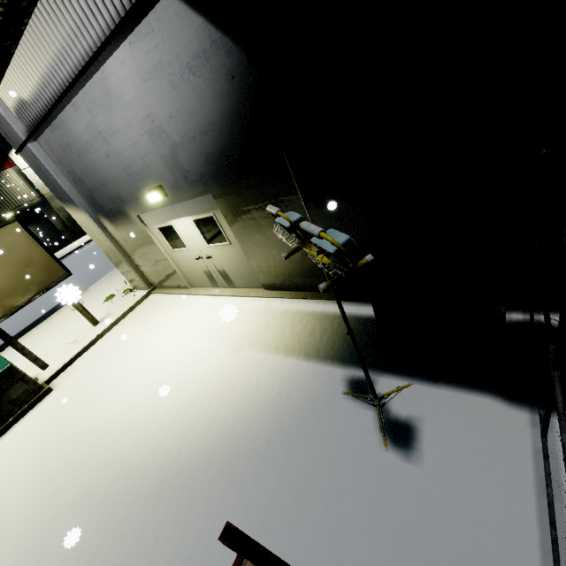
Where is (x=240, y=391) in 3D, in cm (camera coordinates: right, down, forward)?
(-70, 177, 461)

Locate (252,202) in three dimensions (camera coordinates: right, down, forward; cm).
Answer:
(-56, -146, 515)

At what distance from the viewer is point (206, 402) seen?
4.72m

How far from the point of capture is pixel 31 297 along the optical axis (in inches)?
432

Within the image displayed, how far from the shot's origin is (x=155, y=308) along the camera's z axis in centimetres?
859

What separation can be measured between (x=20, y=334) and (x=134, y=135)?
1204 cm

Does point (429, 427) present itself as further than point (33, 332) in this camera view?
No

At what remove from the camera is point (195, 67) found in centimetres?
401

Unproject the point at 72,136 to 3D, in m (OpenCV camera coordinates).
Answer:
(-4.75, -3.31, 6.41)

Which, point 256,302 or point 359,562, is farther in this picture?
point 256,302

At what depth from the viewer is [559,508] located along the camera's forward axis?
229 centimetres

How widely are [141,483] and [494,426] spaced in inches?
178

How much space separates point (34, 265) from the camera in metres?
11.0

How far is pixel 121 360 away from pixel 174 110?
567 cm

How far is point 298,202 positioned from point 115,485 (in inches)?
201

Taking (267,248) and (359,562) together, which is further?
(267,248)

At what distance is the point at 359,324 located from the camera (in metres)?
4.75

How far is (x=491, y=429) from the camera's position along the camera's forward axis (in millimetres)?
2887

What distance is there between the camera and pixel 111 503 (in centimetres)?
394

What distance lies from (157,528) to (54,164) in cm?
873

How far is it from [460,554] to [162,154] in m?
6.77

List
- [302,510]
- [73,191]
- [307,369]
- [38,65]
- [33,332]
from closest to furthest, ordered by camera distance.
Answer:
1. [302,510]
2. [307,369]
3. [38,65]
4. [73,191]
5. [33,332]

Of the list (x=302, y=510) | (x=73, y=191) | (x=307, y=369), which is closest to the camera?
(x=302, y=510)
